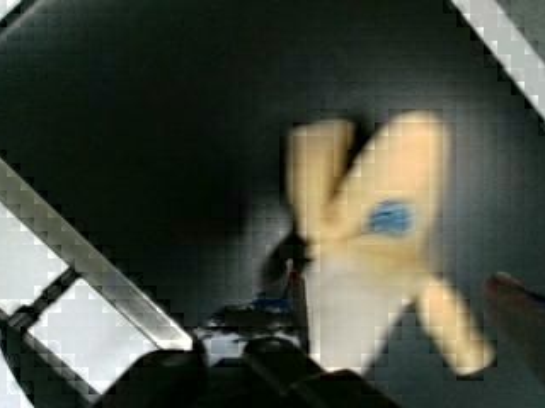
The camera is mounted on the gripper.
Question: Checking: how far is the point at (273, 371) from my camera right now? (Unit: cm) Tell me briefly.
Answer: Around 10.0 centimeters.

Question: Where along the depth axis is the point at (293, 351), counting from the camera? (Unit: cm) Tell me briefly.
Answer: Looks like 10.8 centimeters.

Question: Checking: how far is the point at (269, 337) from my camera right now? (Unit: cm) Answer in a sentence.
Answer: The camera is 11.1 centimeters from the point at (269, 337).

